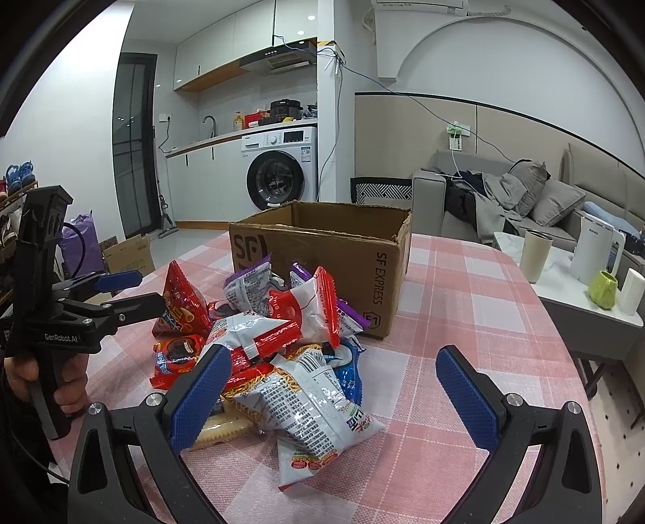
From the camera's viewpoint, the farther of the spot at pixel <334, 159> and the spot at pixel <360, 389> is the spot at pixel <334, 159>.
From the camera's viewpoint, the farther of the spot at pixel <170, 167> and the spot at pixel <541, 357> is the spot at pixel <170, 167>.
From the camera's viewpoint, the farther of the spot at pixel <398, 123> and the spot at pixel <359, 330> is the spot at pixel <398, 123>.
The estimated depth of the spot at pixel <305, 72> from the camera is 1.97 meters.
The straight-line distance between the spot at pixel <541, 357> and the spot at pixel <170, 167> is 3.49 meters.
